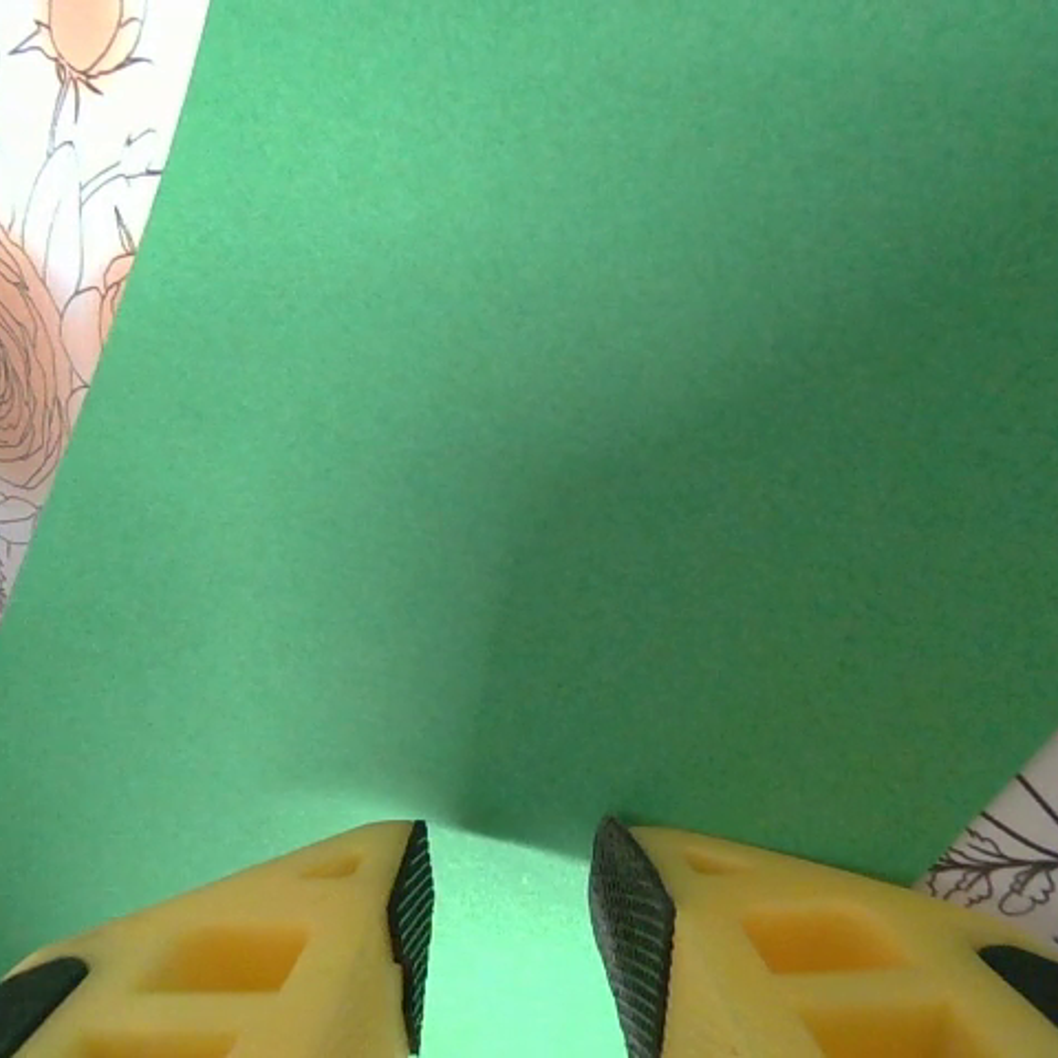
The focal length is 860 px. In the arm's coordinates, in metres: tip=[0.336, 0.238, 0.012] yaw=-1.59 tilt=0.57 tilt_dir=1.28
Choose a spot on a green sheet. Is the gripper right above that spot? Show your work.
Green sheet: pixel (657, 413)
Spot straight below the gripper: (541, 844)
Error right in the picture ~ 0.012 m
Error up in the picture ~ 0.048 m
Picture right, in the arm's axes = (cos(yaw), sin(yaw)) = (cos(-1.59), sin(-1.59)) = (-0.019, -1.000)
Picture up, in the arm's axes = (-sin(yaw), cos(yaw)) = (1.000, -0.019)
Move = error right * picture right + error up * picture up = 0.012 * (-0.019, -1.000) + 0.048 * (1.000, -0.019) = (0.048, -0.013) m
Goal = tip + move = (0.336, 0.238) + (0.048, -0.013) = (0.384, 0.225) m
Length of the move = sqrt(0.048**2 + (-0.013)**2) = 0.050 m
Lined up (within 0.02 m)? 0.050 >= 0.02, so no
